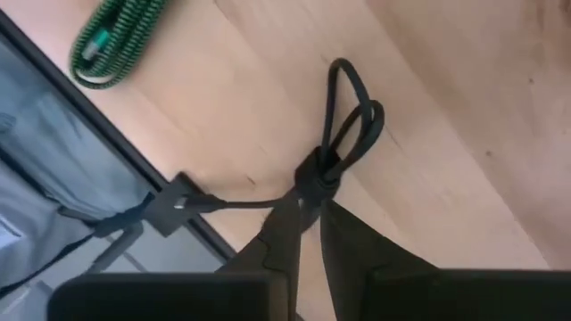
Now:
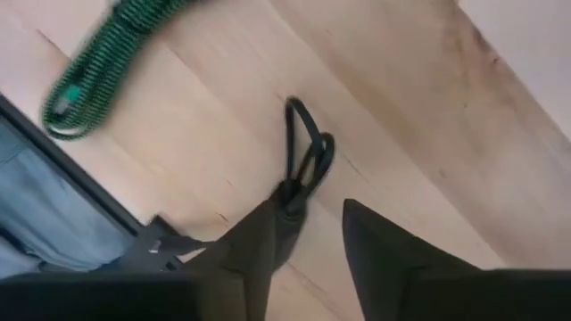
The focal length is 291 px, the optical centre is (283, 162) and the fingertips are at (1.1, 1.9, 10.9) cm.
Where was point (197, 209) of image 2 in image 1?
[225, 170]
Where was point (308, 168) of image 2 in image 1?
[346, 137]
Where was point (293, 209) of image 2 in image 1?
[327, 177]
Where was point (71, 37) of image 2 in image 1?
out of view
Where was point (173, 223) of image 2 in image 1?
[198, 181]
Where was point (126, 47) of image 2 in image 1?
out of view
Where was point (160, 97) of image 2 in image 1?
[194, 49]
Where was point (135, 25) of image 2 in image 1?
out of view
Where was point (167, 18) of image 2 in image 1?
out of view
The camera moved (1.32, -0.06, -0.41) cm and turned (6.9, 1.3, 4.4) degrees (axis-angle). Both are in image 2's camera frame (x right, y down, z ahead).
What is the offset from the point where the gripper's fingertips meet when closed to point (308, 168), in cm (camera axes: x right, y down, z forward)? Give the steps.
Same point in image 1: (346, 137)
Lens distortion: small
With the camera's turn undone = (346, 137) rotated by (-6.9, -1.3, -4.4) degrees = (338, 168)
Disparity in x = 338 - 308 = 30 px
Pixels from centre = 338 - 283 = 55 px
Depth = (focal length × move right - pixels from centre × move ahead) / disparity = (291 × 1.32 - 55 × (-0.41)) / 30 = (384.12 - (-22.55)) / 30 = 406.67 / 30 = 13.6 cm
Right of the camera = (x - centre x) × depth / focal length = (308 - 283) × 13.6 / 291 = 1.2 cm
Down from the camera = (y - centre y) × depth / focal length = (168 - 162) × 13.6 / 291 = 0.3 cm
From the fingertips = (right, down, depth) - fingertips = (1.2, 0.3, 13.6) - (1.1, 1.9, 10.9) = (0.1, -1.6, 2.7) cm
Would the fingertips close on that exact spot? no
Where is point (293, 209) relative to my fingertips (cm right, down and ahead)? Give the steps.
Same point in image 1: (327, 177)
Lens distortion: small
With the camera's turn undone = (327, 177) rotated by (-6.9, -1.3, -4.4) degrees = (323, 209)
Disparity in x = 323 - 293 = 30 px
Pixels from centre = 323 - 283 = 40 px
Depth = (focal length × move right - pixels from centre × move ahead) / disparity = (291 × 1.32 - 40 × (-0.41)) / 30 = (384.12 - (-16.4)) / 30 = 400.52 / 30 = 13.4 cm
Right of the camera = (x - centre x) × depth / focal length = (293 - 283) × 13.4 / 291 = 0.5 cm
Down from the camera = (y - centre y) × depth / focal length = (209 - 162) × 13.4 / 291 = 2.2 cm
From the fingertips = (right, down, depth) - fingertips = (0.5, 2.2, 13.4) - (1.1, 1.9, 10.9) = (-0.6, 0.3, 2.5) cm
Would the fingertips close on that exact spot? no
